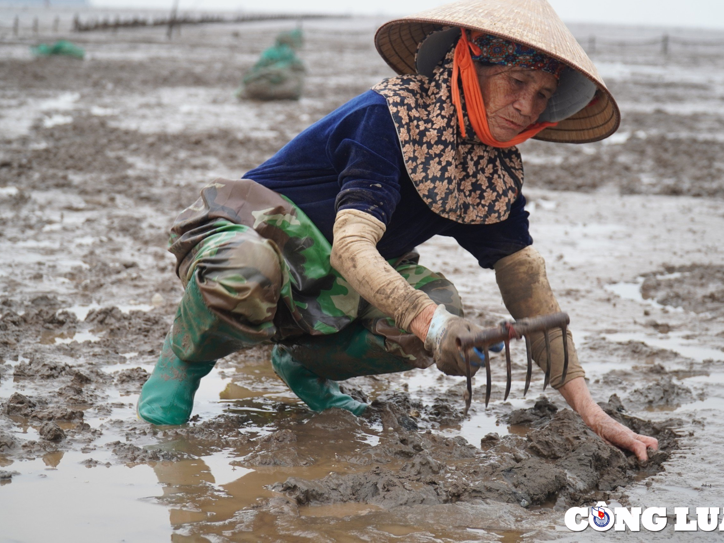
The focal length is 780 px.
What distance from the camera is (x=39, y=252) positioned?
4.24 m

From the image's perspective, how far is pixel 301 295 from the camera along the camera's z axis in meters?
2.44

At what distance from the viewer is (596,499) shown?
6.91ft

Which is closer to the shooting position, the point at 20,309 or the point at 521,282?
the point at 521,282

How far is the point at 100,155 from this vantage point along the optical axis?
23.2ft

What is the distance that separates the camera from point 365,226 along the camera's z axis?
211 cm

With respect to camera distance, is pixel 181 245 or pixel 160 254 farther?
pixel 160 254

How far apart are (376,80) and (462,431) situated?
14.6m

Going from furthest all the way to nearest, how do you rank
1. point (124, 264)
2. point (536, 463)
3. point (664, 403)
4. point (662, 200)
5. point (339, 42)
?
1. point (339, 42)
2. point (662, 200)
3. point (124, 264)
4. point (664, 403)
5. point (536, 463)

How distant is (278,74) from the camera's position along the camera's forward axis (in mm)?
12255

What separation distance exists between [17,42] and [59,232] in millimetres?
20507

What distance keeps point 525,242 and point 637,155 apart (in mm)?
6479

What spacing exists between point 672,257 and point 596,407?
9.05 feet

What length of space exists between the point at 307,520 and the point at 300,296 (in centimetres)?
77

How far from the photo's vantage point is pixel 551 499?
211 cm

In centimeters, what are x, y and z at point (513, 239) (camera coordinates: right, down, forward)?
(51, -11, 260)

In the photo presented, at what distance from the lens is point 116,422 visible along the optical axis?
7.80 feet

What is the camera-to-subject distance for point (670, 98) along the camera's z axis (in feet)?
49.7

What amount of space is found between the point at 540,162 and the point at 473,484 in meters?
6.43

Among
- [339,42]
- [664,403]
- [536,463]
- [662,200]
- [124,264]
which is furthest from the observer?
[339,42]

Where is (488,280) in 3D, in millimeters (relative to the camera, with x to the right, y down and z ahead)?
(708, 49, 4372)

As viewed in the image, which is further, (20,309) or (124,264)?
(124,264)

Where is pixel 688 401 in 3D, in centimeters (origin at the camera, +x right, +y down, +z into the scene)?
(120, 48, 285)
